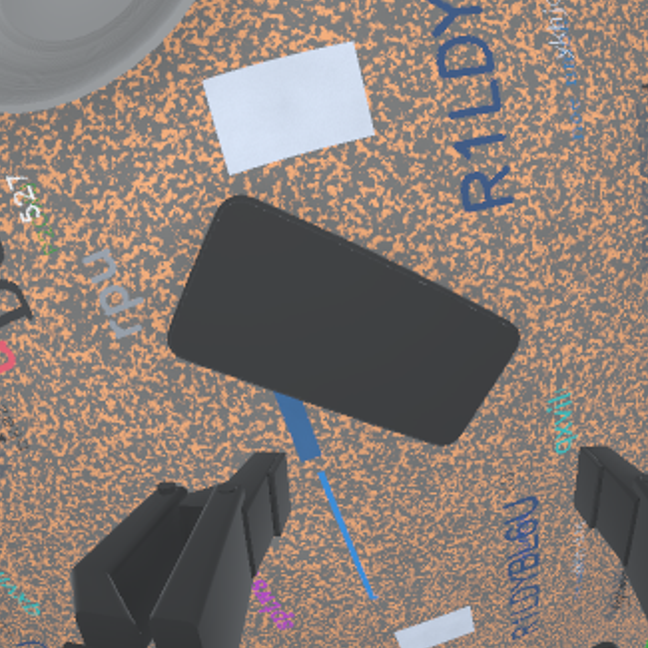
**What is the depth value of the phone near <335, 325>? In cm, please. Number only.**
22.2

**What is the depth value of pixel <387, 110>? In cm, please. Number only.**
18.9

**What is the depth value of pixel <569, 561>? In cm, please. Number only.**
37.4

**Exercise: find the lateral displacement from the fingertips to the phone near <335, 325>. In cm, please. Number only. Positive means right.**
-3.7

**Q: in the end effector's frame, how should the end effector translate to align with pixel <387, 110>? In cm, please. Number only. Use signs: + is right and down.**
(-1.4, -12.2)

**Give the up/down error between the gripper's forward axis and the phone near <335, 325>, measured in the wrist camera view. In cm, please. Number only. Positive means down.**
-3.2

